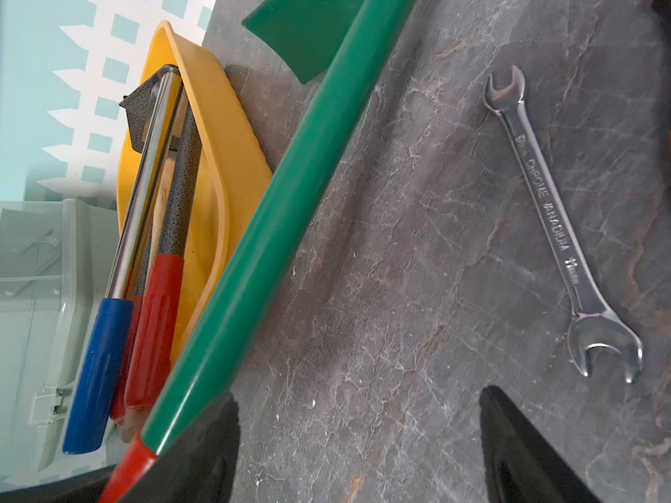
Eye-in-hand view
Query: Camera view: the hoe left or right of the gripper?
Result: left
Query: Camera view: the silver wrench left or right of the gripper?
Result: right
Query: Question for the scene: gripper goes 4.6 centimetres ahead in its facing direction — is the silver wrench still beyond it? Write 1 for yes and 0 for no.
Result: 1
